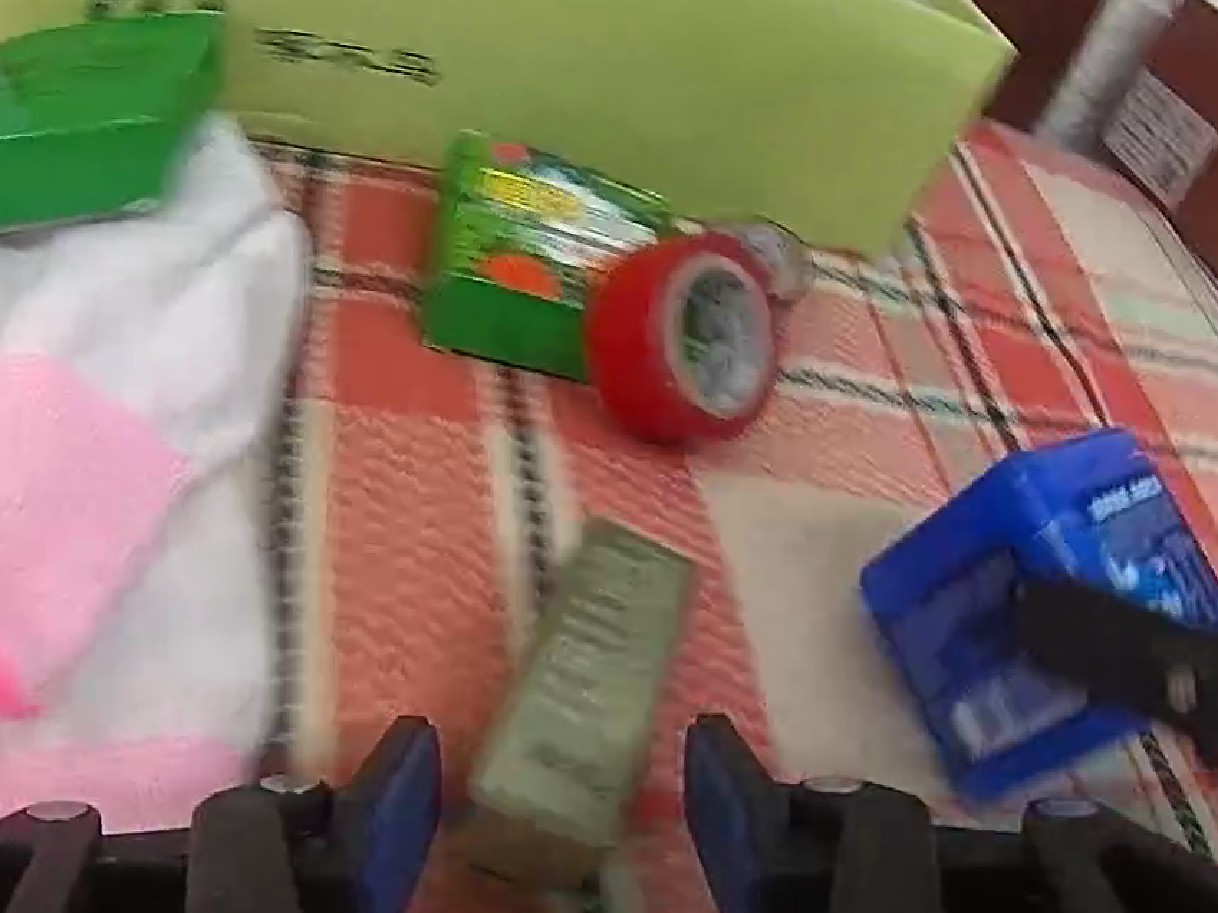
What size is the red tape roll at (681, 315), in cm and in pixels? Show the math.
Actual size: about 4.5 cm
Edges: (662, 241), (699, 443)
Apparent size = sqrt((699 - 662)^2 + (443 - 241)^2) = 205 px
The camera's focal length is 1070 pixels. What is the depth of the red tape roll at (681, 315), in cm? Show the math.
Depth = focal length * actual size / apparent size = 1070 * 4.5 / 205 = 23.5 cm
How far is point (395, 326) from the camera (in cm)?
23.7
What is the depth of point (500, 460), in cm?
22.0
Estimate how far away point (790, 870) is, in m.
0.10
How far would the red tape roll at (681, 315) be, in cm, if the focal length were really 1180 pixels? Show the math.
Depth = focal length * actual size / apparent size = 1180 * 4.5 / 205 = 25.9 cm
